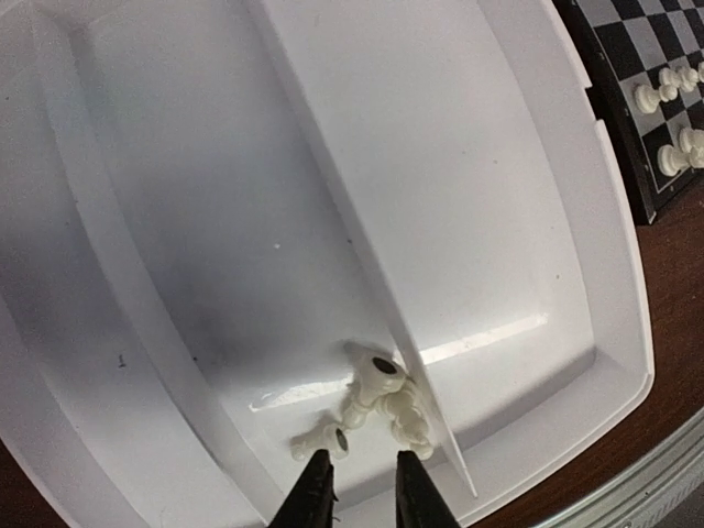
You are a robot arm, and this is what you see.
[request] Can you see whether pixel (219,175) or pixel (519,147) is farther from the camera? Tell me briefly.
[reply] Farther: pixel (519,147)
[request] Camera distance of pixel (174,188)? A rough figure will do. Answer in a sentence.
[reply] Its depth is about 13cm.
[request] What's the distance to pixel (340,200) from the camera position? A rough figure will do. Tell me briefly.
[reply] Roughly 14cm from the viewpoint.
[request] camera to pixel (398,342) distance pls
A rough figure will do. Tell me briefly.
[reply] Maybe 15cm.
